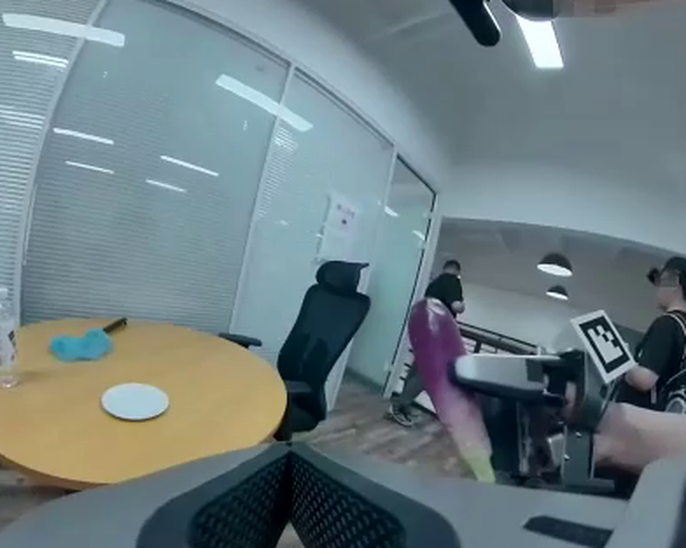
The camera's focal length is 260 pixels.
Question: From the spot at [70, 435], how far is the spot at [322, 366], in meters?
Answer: 0.946 meters.

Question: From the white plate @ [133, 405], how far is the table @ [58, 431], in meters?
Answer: 0.176 meters.

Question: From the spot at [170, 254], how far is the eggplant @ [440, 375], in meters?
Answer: 1.294 meters.

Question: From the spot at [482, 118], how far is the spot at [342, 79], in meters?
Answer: 2.112 meters.

